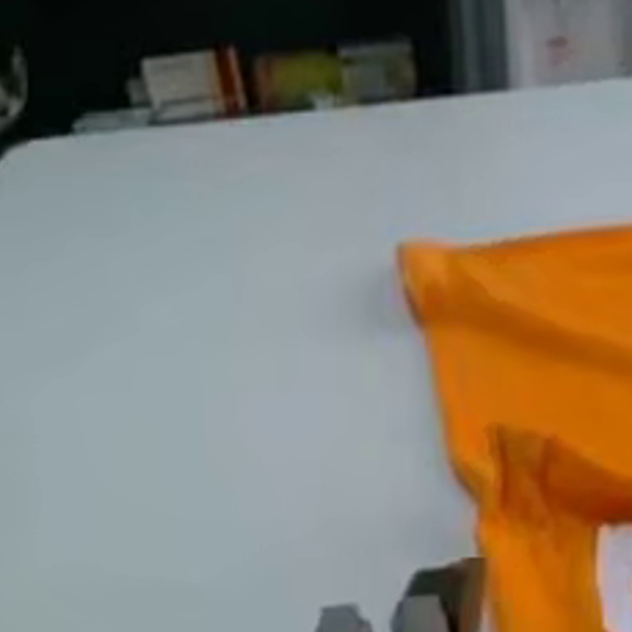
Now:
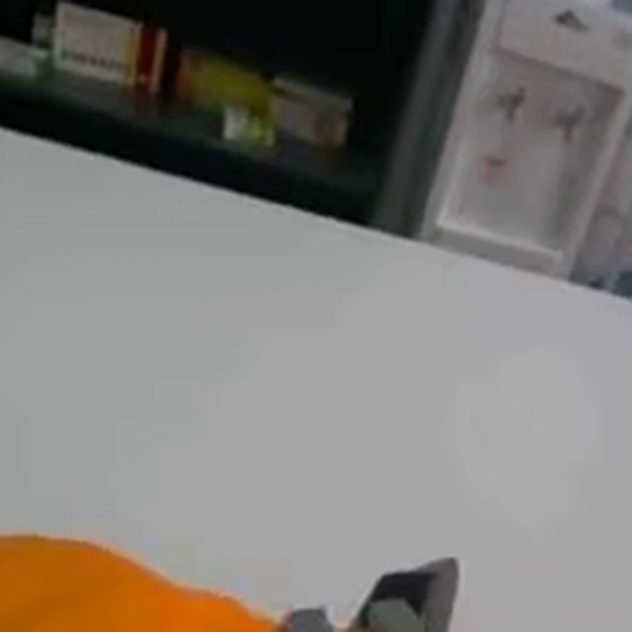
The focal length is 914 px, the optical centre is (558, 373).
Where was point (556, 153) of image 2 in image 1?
[607, 10]
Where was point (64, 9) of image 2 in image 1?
[148, 64]
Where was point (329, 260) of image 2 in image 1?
[497, 120]
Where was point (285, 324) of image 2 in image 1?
[494, 166]
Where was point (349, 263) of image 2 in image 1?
[512, 117]
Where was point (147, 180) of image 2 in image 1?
[337, 117]
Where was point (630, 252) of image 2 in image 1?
out of view
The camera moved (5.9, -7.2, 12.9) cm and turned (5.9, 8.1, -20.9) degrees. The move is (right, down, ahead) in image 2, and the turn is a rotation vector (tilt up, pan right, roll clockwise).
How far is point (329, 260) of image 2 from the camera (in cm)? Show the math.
In image 1: (497, 120)
Lens distortion: small
Without the rotation = (497, 120) rotated by (-5.9, -8.1, 20.9) degrees = (448, 186)
Parallax in x = 448 - 329 = 119 px
Pixels from centre = 448 - 558 = -110 px
Depth = (focal length * move right - pixels from centre * move ahead) / parallax = (914 * 5.9 - (-110) * 12.9) / 119 = (5392.6 - (-1419)) / 119 = 6811.6 / 119 = 57.2 cm
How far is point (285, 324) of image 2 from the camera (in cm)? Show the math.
In image 1: (494, 166)
Lens distortion: small
Without the rotation = (494, 166) rotated by (-5.9, -8.1, 20.9) degrees = (429, 227)
Parallax in x = 429 - 285 = 144 px
Pixels from centre = 429 - 558 = -129 px
Depth = (focal length * move right - pixels from centre * move ahead) / parallax = (914 * 5.9 - (-129) * 12.9) / 144 = (5392.6 - (-1664.1)) / 144 = 7056.7 / 144 = 49.0 cm
